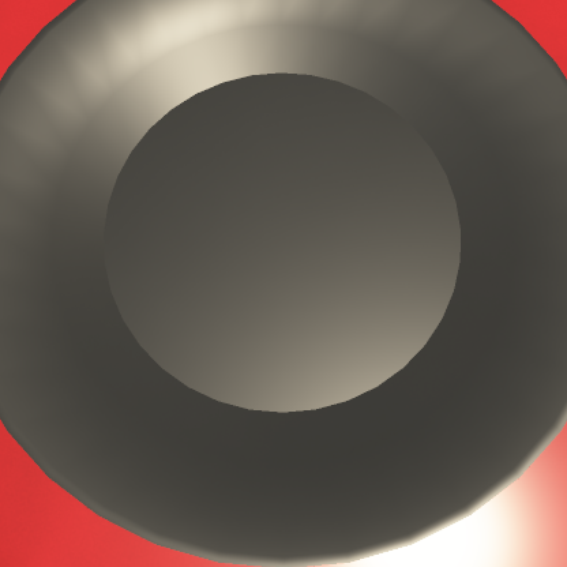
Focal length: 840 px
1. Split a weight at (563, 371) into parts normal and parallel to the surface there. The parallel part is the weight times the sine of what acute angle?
roughly 26 deg
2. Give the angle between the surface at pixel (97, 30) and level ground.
roughly 26 deg
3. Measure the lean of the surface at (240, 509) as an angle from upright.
roughly 64 deg
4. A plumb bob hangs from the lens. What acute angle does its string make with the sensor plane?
roughly 75 deg
